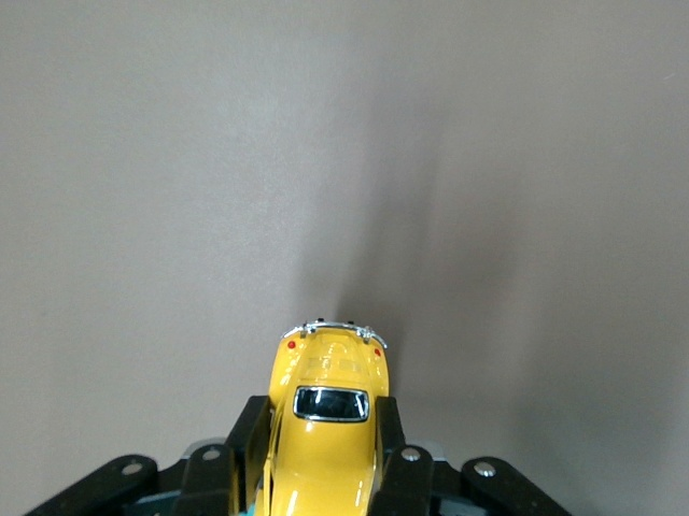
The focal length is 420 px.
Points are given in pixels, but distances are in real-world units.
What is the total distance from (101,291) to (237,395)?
4.53 inches

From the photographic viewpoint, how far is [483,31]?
27.1 centimetres

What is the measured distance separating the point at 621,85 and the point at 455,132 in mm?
117

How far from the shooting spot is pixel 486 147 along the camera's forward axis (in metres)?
0.28

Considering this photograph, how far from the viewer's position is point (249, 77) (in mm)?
267

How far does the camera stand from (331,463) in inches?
5.40

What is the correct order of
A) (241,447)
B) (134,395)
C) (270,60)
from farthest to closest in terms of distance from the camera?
(134,395) > (270,60) > (241,447)

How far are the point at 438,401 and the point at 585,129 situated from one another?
0.21 metres

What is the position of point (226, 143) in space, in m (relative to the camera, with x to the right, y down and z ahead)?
(-0.079, -0.078, 0.271)

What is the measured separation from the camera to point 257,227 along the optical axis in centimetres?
27.8

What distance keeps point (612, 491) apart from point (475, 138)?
11.15 inches

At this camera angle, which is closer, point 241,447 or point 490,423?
point 241,447

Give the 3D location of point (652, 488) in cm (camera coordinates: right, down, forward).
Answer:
(23.1, 17.1, 31.4)

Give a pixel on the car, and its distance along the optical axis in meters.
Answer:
(328,430), 0.139 meters

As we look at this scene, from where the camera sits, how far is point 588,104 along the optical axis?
0.915ft

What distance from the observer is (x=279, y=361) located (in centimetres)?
15.7

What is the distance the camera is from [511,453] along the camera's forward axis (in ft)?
1.00

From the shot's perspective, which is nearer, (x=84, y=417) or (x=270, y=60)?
(x=270, y=60)
